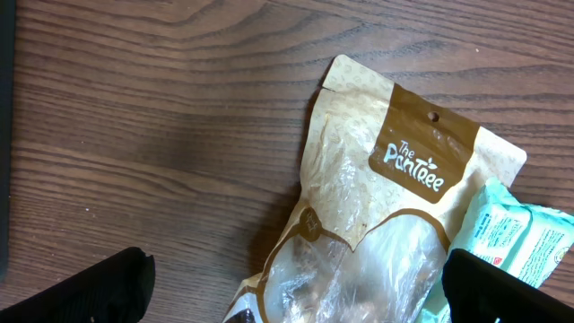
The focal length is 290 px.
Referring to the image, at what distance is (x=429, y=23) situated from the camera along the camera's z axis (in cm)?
19.2

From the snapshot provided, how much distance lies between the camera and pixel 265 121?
204 millimetres

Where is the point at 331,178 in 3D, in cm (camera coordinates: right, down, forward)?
(2.6, 1.0, 17.7)

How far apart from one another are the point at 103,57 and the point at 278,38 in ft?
0.393

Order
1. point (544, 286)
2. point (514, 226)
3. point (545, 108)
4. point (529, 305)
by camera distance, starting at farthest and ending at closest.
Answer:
1. point (544, 286)
2. point (545, 108)
3. point (514, 226)
4. point (529, 305)

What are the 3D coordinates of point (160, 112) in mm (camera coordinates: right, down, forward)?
(-90, -35, 203)

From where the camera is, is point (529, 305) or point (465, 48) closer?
point (529, 305)

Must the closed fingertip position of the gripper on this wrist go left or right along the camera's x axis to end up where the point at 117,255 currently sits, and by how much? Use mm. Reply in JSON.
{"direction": "left", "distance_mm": 48}

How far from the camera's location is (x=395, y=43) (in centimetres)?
19.4

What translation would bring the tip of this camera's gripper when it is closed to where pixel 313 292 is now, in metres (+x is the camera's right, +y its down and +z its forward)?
(0.017, 0.049, 0.090)

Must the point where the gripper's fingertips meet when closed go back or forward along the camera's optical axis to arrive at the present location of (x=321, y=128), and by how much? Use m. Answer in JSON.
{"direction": "forward", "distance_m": 0.085}

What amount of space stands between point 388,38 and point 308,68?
57mm

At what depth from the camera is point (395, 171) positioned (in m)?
0.182

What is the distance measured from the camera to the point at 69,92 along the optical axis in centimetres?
20.1

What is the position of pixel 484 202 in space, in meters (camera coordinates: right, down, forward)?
(0.124, 0.025, 0.182)

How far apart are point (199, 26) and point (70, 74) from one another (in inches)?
3.79

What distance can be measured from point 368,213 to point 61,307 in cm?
15.5

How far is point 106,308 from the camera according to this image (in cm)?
7.6

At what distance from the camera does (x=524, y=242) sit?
18.2 centimetres

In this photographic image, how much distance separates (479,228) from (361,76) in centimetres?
12.2

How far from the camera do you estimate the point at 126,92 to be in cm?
20.1

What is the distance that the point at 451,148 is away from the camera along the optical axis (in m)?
0.191

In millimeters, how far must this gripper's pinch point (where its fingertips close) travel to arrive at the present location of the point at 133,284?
46

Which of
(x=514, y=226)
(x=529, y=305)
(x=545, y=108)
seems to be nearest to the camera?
(x=529, y=305)

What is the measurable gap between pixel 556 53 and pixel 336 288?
21.5 centimetres

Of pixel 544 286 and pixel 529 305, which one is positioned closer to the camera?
pixel 529 305

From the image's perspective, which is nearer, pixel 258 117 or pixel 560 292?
pixel 258 117
